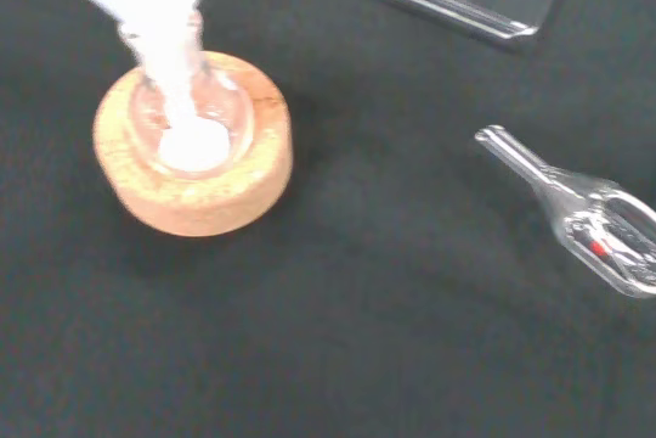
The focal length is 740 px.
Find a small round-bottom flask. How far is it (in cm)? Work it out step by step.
Pixel: (192, 134)
Edge pixels: (95, 143), (286, 109)
Size in the image = √((286 − 95)² + (143 − 109)²) = 194 px
Real size ≈ 7.9 cm
Distance from the camera = focal length × real size / size in the image = 740 × 7.9 / 194 = 30.1 cm
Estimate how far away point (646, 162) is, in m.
0.362
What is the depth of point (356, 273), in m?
0.321
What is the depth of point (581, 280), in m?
0.329
